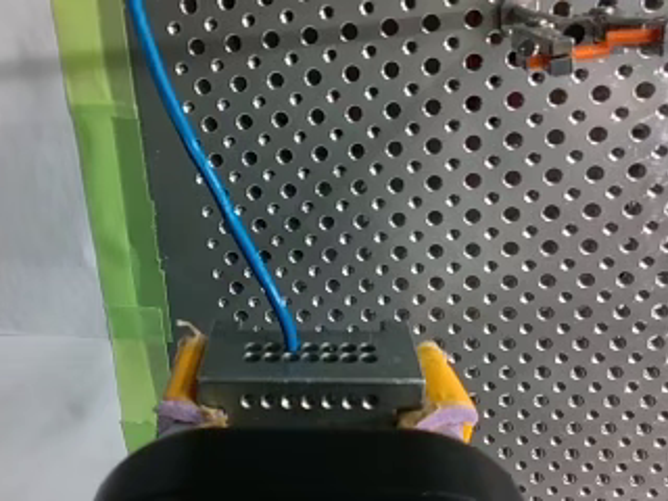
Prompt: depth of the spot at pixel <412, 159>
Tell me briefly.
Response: It's 33.9 cm away.

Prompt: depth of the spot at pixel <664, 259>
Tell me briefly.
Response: It's 34.4 cm away.

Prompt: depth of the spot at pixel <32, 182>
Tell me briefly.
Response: It's 37.7 cm away.

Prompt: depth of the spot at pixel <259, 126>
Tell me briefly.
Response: It's 34.2 cm away.

